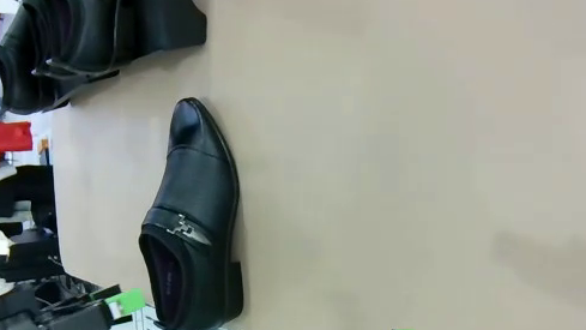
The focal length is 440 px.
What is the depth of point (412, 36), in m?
0.336
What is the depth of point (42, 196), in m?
1.821
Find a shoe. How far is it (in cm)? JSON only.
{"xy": [186, 238], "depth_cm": 45.5}
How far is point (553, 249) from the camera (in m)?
0.276
